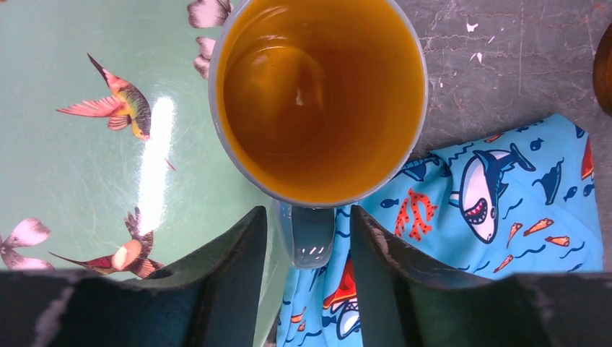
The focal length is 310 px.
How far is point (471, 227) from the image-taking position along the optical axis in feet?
0.74

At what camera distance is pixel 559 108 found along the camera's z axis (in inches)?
11.45

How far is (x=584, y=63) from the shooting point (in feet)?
0.94

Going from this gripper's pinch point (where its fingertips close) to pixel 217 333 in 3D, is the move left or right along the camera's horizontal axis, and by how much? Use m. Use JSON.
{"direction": "left", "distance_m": 0.019}

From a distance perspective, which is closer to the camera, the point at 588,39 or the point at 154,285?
the point at 154,285

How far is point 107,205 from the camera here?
20.6 centimetres

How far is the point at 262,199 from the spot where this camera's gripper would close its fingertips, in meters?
0.09

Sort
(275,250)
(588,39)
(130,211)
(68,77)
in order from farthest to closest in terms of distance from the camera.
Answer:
(588,39) → (275,250) → (130,211) → (68,77)

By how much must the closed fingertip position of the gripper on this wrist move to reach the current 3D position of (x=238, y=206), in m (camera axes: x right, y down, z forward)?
(-0.051, 0.005, 0.080)

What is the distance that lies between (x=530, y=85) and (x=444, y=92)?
9.0 centimetres

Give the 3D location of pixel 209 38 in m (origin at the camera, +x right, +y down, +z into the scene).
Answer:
(-0.066, -0.089, 0.202)

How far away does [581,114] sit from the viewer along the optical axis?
299 millimetres

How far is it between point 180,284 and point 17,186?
203 mm

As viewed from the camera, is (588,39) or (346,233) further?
(588,39)

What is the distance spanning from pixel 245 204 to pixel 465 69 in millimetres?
211

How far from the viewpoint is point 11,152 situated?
18.7cm

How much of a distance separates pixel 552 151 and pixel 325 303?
217 mm

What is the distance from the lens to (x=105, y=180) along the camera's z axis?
203mm

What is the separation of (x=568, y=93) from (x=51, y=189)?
1.399ft

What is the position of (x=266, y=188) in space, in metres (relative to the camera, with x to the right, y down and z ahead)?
(-0.016, 0.005, 0.112)

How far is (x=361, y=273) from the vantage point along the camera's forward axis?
0.365 feet

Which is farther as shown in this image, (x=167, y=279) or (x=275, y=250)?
(x=275, y=250)

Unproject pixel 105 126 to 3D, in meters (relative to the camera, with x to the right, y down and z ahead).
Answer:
(-0.131, -0.030, 0.197)

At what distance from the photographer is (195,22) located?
0.651 ft

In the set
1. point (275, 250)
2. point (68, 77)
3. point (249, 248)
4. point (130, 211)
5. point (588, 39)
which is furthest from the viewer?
point (588, 39)

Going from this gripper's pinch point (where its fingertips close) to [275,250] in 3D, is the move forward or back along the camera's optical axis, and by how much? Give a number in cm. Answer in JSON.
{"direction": "forward", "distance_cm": 9.4}

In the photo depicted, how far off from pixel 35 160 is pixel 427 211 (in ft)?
0.89
